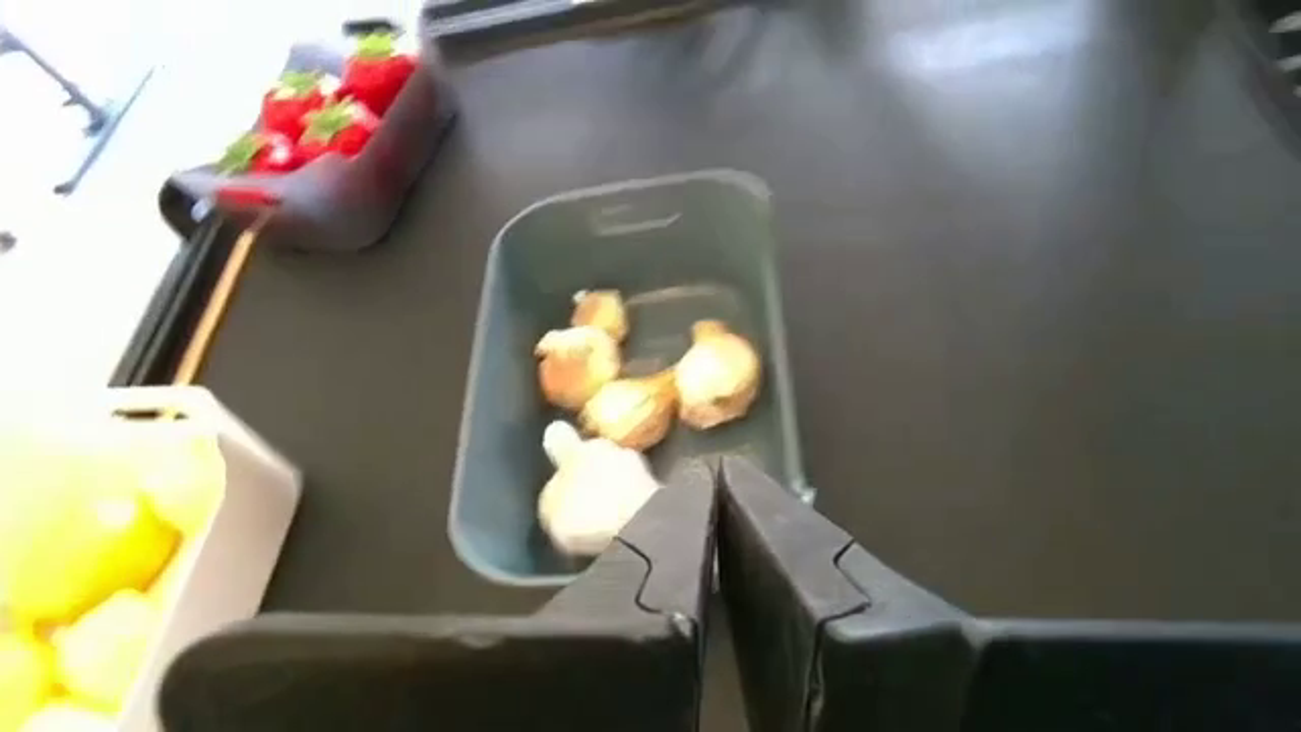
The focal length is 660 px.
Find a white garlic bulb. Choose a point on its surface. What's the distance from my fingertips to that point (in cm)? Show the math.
Where the fingertips would meet: pixel (717, 489), depth ≈ 11.0 cm
White garlic bulb: pixel (602, 484), depth ≈ 30.6 cm
Forward = object depth − fingertip depth = 30.6 − 11.0 = 19.6 cm
Right of the fingertips ≈ -3.5 cm
Down from the fingertips ≈ 3.2 cm
Total distance = √(forward² + right² + down²) = √(19.6² + (-3.5)² + 3.2²) = 20.2 cm
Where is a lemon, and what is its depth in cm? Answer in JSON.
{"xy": [102, 643], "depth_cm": 32.0}
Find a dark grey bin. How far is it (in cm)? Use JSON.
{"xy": [665, 240], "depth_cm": 37.0}
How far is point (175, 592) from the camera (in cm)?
30.1
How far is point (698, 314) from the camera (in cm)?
38.8
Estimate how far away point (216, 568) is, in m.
0.32
